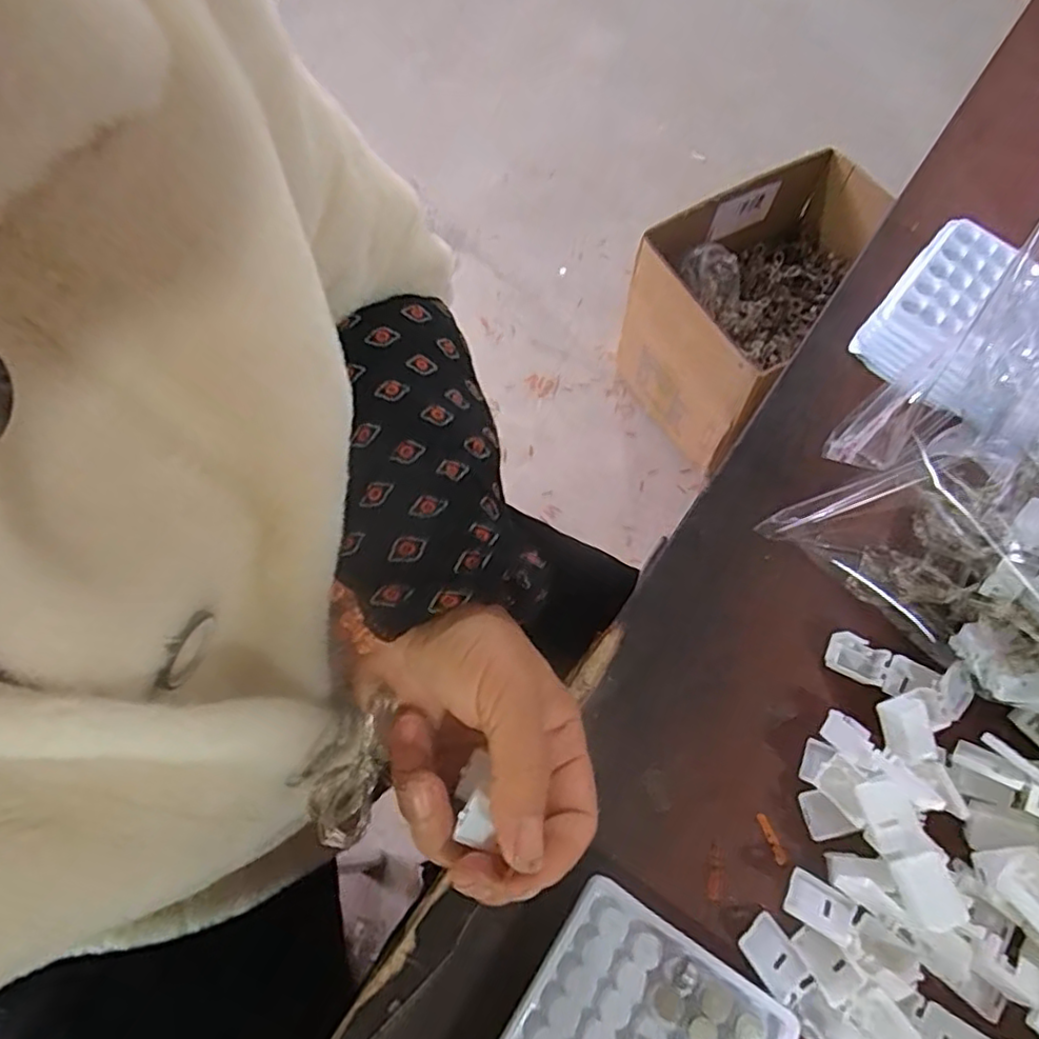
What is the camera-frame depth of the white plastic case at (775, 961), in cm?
27.4
